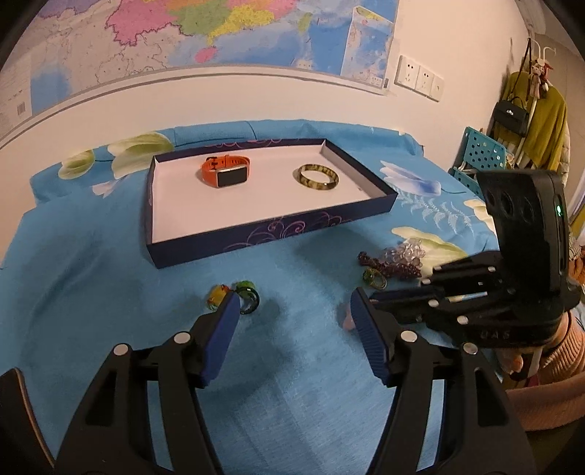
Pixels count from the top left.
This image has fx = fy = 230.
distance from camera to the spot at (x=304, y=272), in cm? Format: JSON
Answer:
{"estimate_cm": 19.9}
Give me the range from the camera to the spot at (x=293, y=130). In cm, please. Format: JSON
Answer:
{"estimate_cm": 41.0}
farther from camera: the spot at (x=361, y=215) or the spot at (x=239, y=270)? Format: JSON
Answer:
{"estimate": "spot at (x=361, y=215)"}
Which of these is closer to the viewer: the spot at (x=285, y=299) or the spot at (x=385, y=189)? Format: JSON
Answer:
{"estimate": "spot at (x=285, y=299)"}
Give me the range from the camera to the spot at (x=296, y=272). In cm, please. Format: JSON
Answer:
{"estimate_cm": 19.8}
